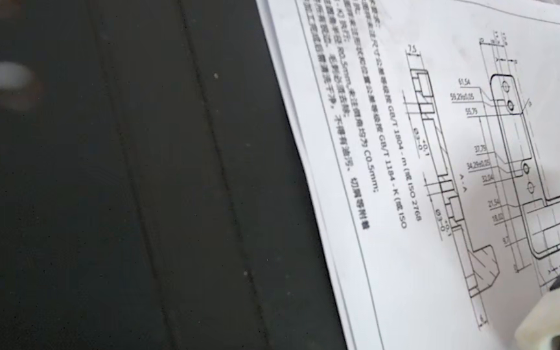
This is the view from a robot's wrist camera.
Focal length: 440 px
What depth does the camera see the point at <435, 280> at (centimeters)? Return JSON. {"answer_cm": 12.3}
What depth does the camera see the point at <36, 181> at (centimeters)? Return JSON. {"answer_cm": 8.0}
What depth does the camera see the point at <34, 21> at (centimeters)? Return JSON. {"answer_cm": 8.7}
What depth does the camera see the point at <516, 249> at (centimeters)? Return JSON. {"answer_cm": 15.3}
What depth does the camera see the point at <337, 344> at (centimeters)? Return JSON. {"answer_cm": 10.0}
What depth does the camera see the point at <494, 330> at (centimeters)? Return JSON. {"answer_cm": 13.2}
